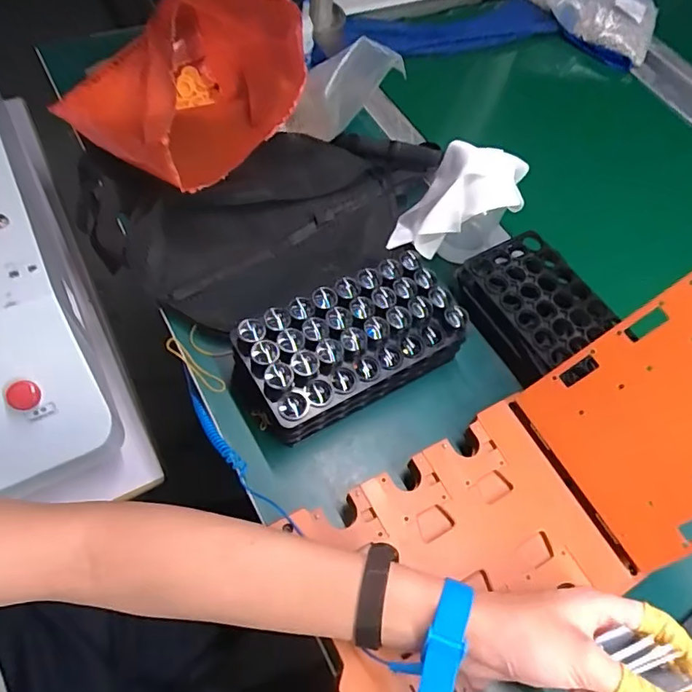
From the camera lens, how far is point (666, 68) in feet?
2.561

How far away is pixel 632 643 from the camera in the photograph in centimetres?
31.7

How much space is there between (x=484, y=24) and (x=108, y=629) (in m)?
0.974

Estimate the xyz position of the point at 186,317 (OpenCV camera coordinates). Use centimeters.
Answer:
(-15.1, -2.6, 48.5)

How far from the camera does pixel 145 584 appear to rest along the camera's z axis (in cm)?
32.0

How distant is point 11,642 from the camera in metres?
0.496

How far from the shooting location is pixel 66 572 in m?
0.315

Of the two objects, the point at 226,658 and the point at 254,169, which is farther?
the point at 226,658

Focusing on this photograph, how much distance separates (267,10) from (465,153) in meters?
0.240

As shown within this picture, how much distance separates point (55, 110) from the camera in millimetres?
591

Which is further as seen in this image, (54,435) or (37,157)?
(37,157)

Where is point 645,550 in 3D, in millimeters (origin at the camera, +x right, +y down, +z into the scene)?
(223, 153, 384)

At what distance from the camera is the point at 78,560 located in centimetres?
31.7

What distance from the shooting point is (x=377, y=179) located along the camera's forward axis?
1.901 feet

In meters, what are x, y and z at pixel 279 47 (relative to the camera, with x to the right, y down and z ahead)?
(-0.075, -0.334, 0.576)

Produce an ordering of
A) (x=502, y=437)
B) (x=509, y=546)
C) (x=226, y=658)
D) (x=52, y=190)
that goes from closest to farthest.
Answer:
(x=509, y=546), (x=502, y=437), (x=226, y=658), (x=52, y=190)

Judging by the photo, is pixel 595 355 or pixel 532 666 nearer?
pixel 532 666

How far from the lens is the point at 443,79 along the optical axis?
0.837 meters

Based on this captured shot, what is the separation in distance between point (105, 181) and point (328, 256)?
0.258m

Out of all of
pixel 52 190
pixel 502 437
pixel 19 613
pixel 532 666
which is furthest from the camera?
pixel 52 190

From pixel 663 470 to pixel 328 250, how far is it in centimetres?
36.1

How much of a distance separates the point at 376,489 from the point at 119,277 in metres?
0.908

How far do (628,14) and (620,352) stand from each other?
69.0cm
